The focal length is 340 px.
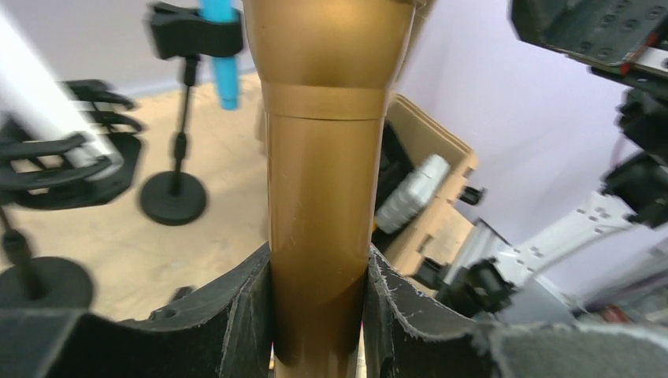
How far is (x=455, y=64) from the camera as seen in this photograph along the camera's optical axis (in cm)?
75.9

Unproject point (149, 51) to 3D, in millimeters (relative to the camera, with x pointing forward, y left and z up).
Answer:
(675, 383, 283)

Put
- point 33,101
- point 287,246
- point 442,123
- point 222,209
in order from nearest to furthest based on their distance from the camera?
point 287,246 < point 33,101 < point 222,209 < point 442,123

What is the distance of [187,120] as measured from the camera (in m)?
0.455

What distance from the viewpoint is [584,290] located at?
2.655ft

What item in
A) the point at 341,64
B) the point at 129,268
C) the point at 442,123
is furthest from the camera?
the point at 442,123

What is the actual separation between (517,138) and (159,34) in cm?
70.6

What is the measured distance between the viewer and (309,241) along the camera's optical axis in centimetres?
9.3

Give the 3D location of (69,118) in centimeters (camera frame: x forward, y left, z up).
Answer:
(22.3, 18.0, 4.9)

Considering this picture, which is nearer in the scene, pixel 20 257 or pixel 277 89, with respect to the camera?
pixel 277 89

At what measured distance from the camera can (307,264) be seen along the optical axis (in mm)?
95

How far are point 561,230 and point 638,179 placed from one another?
0.124 metres

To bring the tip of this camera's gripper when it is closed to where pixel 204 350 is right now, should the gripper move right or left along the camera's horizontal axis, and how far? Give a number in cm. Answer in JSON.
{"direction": "left", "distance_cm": 1.7}

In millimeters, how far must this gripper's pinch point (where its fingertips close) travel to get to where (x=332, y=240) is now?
57

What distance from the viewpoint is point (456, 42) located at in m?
0.737

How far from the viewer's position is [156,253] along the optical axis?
1.666 ft

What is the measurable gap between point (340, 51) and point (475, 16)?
0.759 metres

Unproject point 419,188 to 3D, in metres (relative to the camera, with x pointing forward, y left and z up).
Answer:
(0.614, -0.145, 0.006)

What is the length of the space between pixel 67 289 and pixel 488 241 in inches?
32.84

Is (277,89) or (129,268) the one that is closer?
(277,89)

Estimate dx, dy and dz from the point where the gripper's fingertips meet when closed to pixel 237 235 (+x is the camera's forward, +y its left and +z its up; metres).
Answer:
(0.435, 0.167, -0.050)

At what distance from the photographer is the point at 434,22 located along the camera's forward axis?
0.746 m

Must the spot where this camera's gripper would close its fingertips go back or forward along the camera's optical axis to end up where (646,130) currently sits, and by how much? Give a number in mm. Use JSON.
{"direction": "forward", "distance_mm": 113}

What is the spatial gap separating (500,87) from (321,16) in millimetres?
763

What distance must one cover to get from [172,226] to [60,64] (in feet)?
1.125

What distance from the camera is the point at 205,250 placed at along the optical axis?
542mm

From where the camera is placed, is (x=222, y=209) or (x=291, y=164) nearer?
(x=291, y=164)
